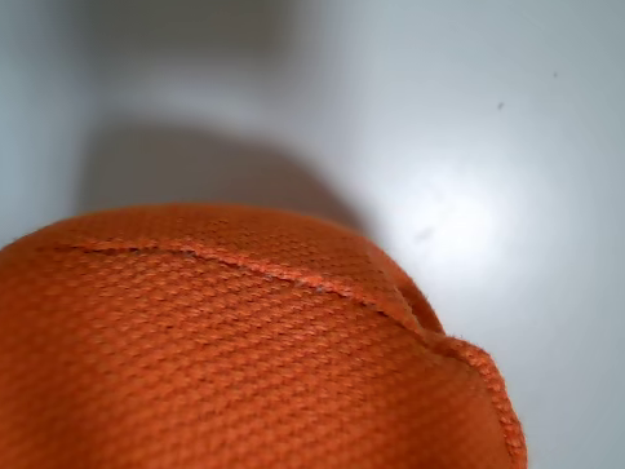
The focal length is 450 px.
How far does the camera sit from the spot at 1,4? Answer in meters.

0.096

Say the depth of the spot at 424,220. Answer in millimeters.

110

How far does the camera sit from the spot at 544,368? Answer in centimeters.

12.4

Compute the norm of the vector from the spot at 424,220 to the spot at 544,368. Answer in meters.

0.056

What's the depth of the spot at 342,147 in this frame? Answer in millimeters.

104

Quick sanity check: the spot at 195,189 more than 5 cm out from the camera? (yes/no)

yes

